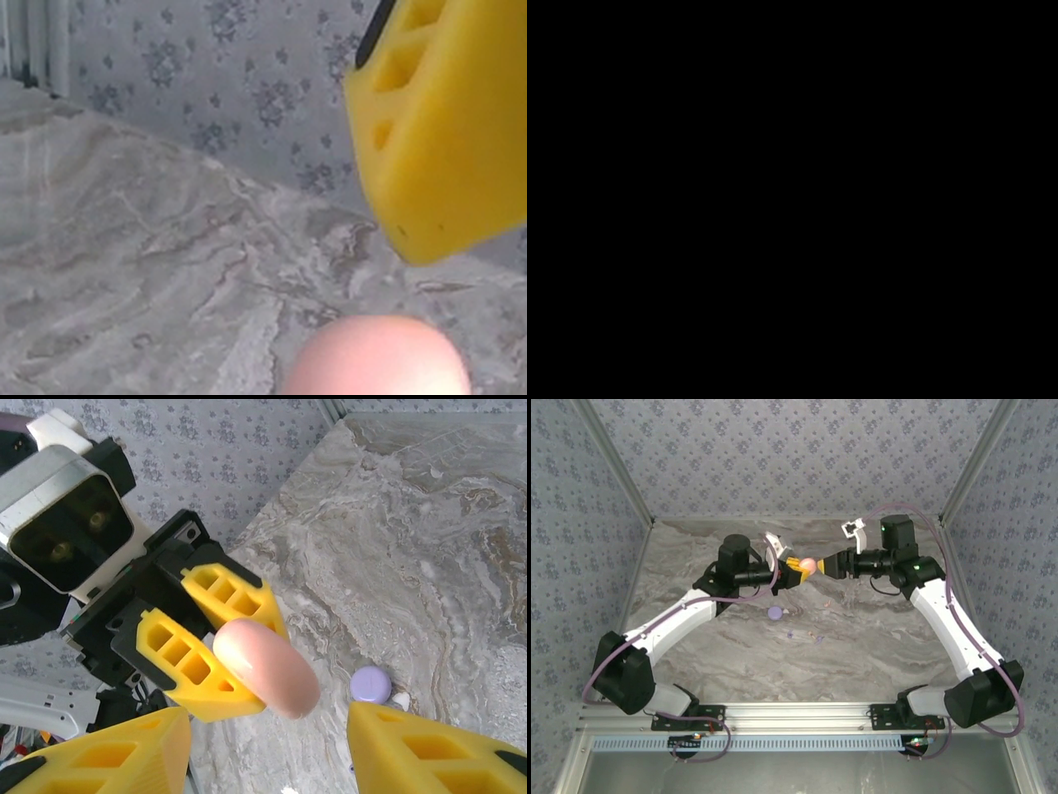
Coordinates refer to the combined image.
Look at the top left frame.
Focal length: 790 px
the surface at (155, 110) camera depth (centimetres) = 82.0
the surface at (112, 250) distance from viewpoint (centimetres) = 58.0
far object the surface at (336, 102) vs the surface at (394, 354) = surface at (336, 102)
